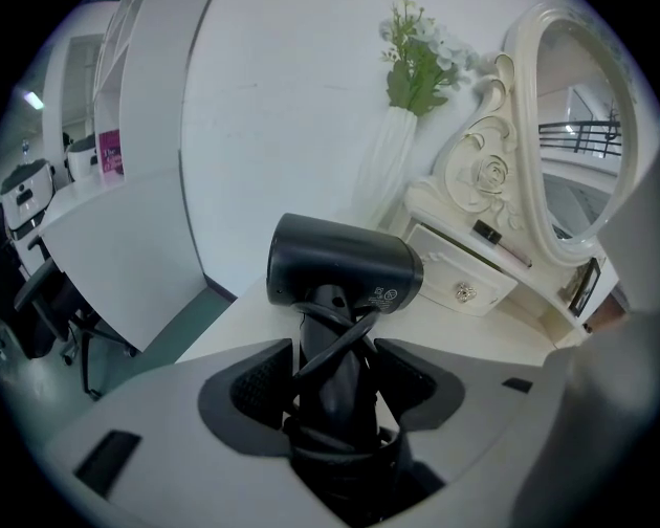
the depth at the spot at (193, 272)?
In camera coordinates, the spot at (193, 272) has a depth of 76.3 cm.
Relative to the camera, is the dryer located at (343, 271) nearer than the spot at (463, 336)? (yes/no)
yes
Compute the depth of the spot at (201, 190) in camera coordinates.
The z-distance from the camera to the spot at (201, 190) is 48.8 cm.
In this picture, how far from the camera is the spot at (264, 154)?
In camera coordinates, the spot at (264, 154) has a depth of 34.3 cm.
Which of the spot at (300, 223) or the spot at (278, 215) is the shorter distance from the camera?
Of the spot at (300, 223) and the spot at (278, 215), the camera is closer to the spot at (300, 223).
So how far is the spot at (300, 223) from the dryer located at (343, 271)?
Taking depth into account, the spot at (300, 223) and the dryer located at (343, 271) are 4.9 cm apart.
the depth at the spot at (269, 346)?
Along the camera's viewing axis, the spot at (269, 346) is 8.7 cm out.
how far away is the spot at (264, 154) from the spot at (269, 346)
The Euclidean distance from the spot at (269, 346) to the spot at (264, 154) measures 44.0 cm.
